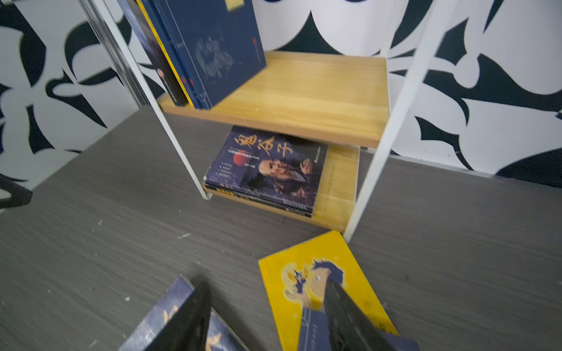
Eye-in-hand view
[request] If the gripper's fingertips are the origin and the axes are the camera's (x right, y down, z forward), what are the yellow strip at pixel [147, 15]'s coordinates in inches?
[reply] -4.4, -7.6, 3.6
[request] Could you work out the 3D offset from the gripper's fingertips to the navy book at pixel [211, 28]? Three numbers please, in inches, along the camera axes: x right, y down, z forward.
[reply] -2.5, -8.3, 5.1
